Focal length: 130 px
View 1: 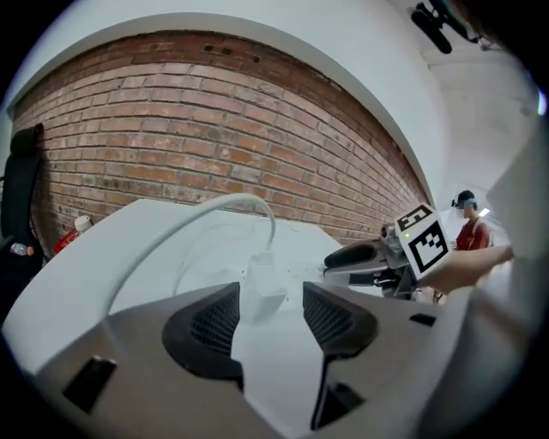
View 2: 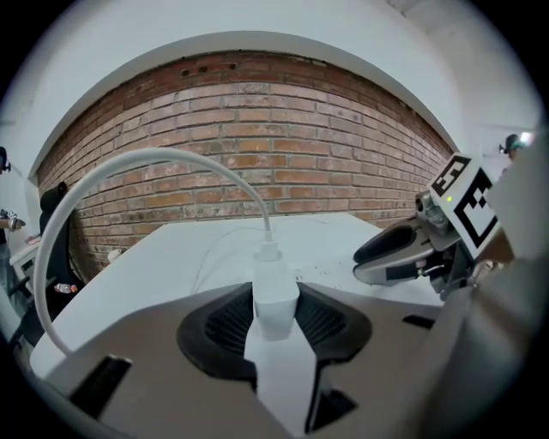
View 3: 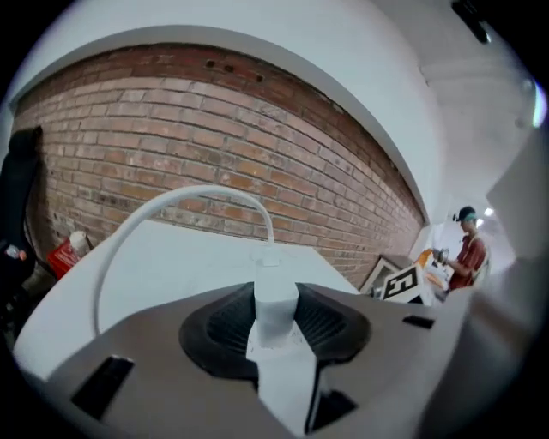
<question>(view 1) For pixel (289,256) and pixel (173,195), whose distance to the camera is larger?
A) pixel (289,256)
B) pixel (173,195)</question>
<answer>B</answer>
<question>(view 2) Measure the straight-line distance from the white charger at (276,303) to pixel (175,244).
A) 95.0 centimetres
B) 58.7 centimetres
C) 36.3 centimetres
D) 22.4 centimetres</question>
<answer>C</answer>
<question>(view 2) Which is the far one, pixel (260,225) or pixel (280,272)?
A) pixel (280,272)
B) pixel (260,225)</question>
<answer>B</answer>
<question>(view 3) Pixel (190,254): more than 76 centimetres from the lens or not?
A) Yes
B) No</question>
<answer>B</answer>
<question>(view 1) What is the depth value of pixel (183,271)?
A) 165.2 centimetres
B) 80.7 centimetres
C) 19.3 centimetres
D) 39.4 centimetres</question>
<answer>C</answer>
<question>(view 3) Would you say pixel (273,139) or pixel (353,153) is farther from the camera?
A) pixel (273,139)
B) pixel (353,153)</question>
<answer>B</answer>
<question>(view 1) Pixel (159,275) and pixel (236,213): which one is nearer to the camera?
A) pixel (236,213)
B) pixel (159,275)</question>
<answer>B</answer>
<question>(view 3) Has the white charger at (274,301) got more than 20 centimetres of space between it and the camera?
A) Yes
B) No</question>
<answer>B</answer>
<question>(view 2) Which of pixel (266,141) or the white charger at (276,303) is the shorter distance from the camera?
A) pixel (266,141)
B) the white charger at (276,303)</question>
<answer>B</answer>
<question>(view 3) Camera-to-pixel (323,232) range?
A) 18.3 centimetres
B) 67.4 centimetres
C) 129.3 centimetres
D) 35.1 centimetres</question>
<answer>B</answer>
